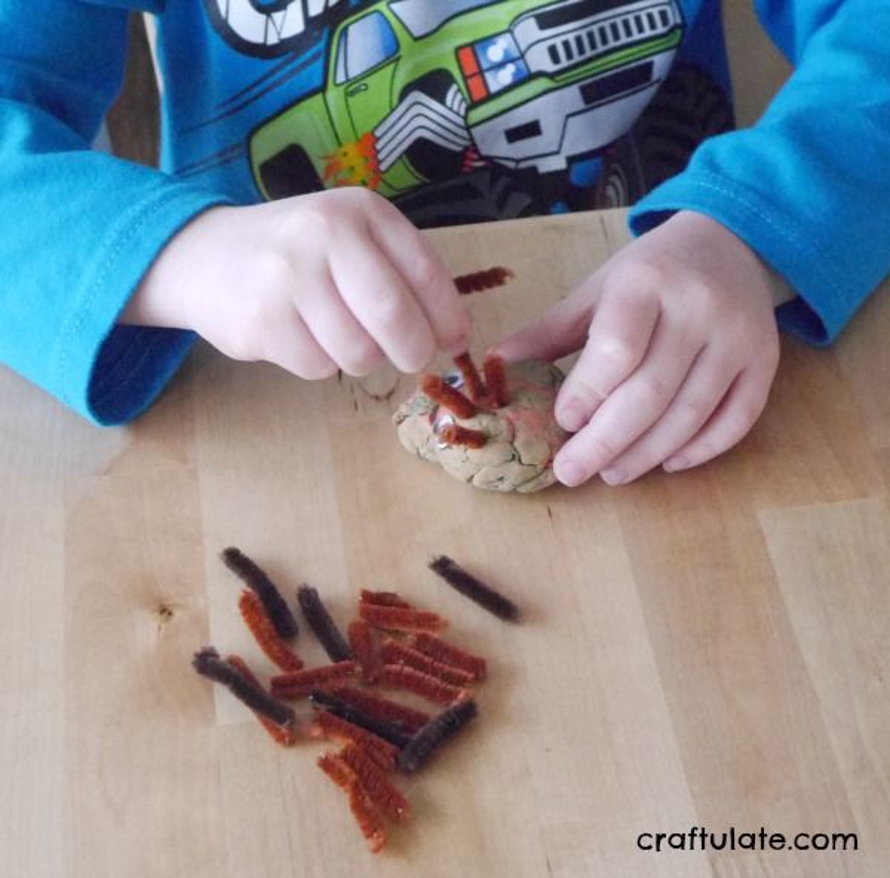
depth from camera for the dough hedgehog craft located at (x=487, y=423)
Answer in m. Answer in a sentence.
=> The dough hedgehog craft located at (x=487, y=423) is at a depth of 0.54 m.
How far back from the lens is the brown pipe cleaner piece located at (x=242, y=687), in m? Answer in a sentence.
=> Measured from the camera, the brown pipe cleaner piece located at (x=242, y=687) is 0.50 m away.
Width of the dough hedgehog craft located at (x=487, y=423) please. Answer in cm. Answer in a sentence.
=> The dough hedgehog craft located at (x=487, y=423) has a width of 4 cm.
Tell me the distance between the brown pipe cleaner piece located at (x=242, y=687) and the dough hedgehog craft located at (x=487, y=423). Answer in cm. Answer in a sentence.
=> In the real scene, the brown pipe cleaner piece located at (x=242, y=687) and the dough hedgehog craft located at (x=487, y=423) are separated by 12 cm, point to point.
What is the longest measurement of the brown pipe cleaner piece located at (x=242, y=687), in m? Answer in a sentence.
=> The object referred to as the brown pipe cleaner piece located at (x=242, y=687) is roughly 0.04 m long.
